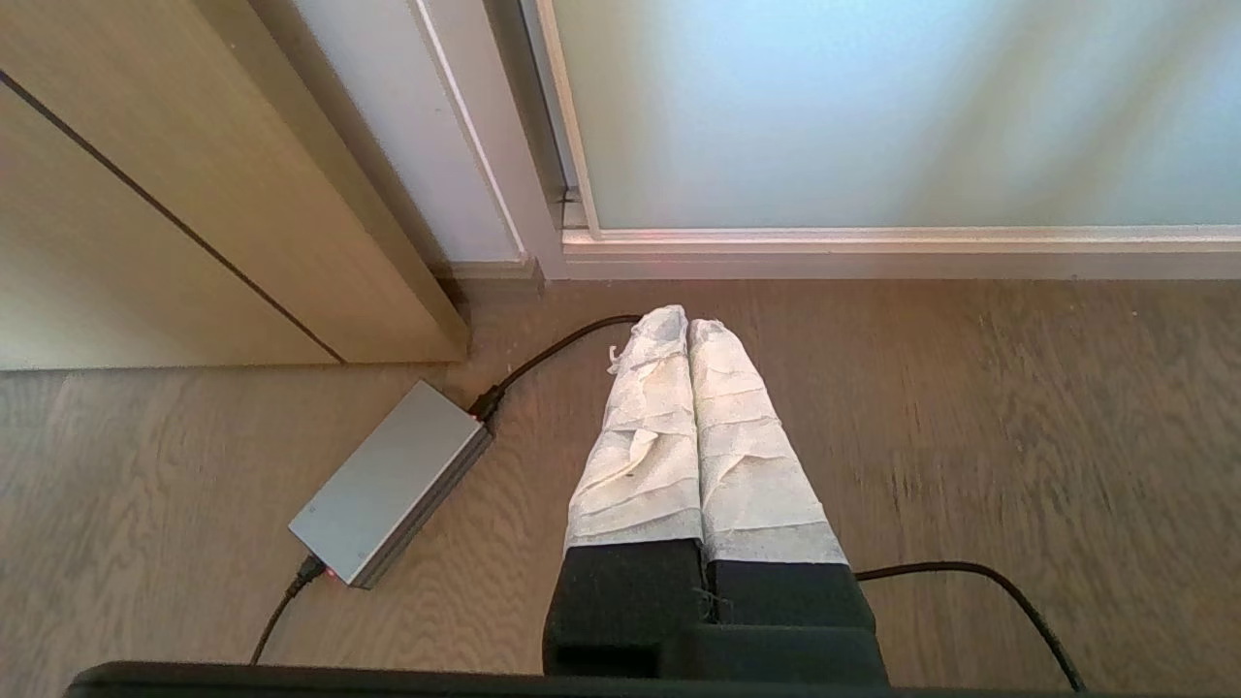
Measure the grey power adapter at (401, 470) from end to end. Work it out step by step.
True span ≈ 20.7 cm
Edges: (323, 564), (456, 405)
Span in the image = √((456 - 323)² + (564 - 405)²) = 207 px
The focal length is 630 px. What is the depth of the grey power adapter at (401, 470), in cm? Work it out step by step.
Depth = focal length · true span / span in the image = 630 · 20.7 / 207 = 63.0 cm
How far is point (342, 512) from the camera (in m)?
0.65
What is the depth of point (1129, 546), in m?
0.63
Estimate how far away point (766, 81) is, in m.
0.55
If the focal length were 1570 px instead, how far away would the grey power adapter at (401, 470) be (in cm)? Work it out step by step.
Depth = focal length · true span / span in the image = 1570 · 20.7 / 207 = 157.0 cm
